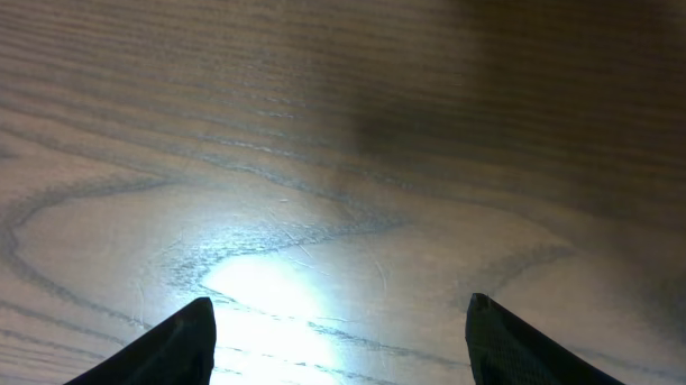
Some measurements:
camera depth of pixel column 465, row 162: 0.172m.
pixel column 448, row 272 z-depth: 0.177m.
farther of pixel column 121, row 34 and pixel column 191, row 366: Pixel column 121, row 34.
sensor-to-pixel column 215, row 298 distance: 0.178m.
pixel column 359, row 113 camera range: 0.170m.
